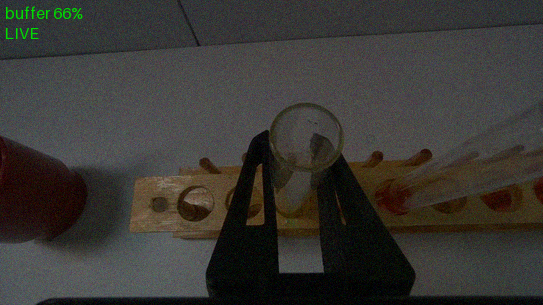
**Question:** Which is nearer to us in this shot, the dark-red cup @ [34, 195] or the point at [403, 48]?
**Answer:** the dark-red cup @ [34, 195]

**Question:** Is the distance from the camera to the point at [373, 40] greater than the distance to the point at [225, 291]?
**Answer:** yep

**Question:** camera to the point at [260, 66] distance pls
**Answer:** It's about 309 millimetres away.

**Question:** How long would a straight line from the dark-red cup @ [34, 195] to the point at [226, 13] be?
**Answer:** Around 234 millimetres.

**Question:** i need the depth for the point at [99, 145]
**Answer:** Maybe 290 millimetres.

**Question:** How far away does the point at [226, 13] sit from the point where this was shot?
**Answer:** It's 282 millimetres away.

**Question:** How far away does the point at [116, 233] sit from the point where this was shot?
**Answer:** I'd say 254 millimetres.

